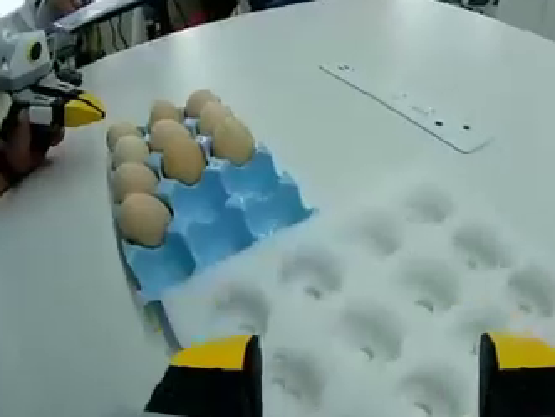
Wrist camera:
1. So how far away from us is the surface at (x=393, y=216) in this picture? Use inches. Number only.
9.3
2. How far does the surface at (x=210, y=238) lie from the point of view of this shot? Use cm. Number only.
25.2
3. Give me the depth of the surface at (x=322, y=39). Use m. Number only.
0.621
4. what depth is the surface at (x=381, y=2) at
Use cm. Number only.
84.9
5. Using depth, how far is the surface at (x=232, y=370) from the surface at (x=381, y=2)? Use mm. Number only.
1026
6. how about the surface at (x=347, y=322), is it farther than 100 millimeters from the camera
Yes.
